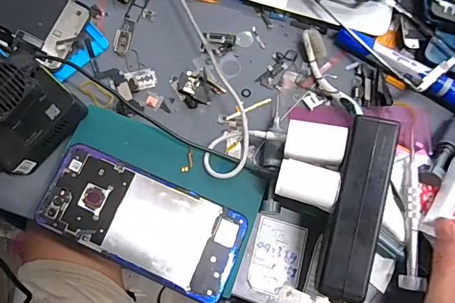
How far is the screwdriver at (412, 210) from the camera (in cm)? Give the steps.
Edges: (411, 147), (411, 290)
True span across the line of sight ≈ 11.4 cm
Span in pixels = 290 - 147 = 143 px
Focal length ≈ 400 px
Depth = focal length · true span / span in pixels = 400 · 11.4 / 143 = 31.9 cm
